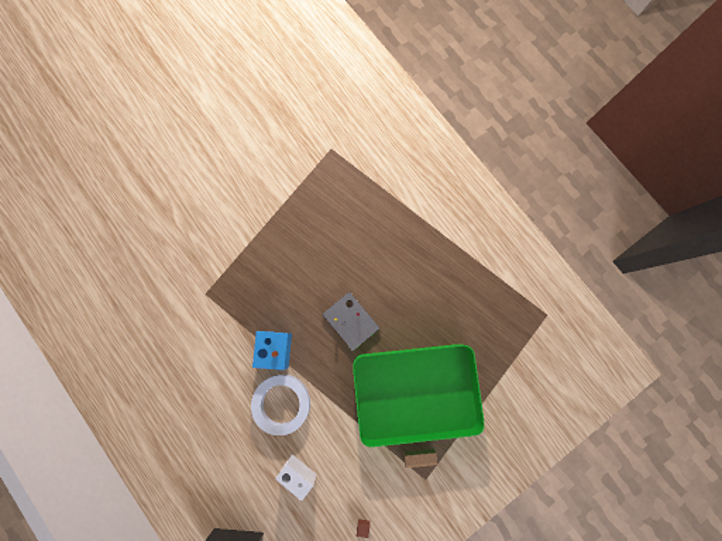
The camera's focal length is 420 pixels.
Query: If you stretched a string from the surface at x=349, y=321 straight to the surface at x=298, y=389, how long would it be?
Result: around 0.16m
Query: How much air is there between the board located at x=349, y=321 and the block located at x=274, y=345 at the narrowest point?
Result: around 0.07m
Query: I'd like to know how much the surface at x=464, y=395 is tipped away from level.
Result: around 1°
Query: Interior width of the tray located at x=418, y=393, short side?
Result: around 0.16m
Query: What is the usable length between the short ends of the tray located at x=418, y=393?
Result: around 0.23m
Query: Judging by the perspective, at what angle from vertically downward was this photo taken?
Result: around 9°
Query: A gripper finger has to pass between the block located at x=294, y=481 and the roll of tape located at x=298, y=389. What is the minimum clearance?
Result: around 0.04m
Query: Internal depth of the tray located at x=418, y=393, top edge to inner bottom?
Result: around 0.05m
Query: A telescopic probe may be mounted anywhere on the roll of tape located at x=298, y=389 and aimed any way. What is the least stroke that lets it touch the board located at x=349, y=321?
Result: around 0.12m
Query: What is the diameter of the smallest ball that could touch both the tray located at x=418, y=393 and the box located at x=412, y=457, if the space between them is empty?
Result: around 0.03m
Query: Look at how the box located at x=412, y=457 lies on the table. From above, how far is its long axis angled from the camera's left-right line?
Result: around 6°
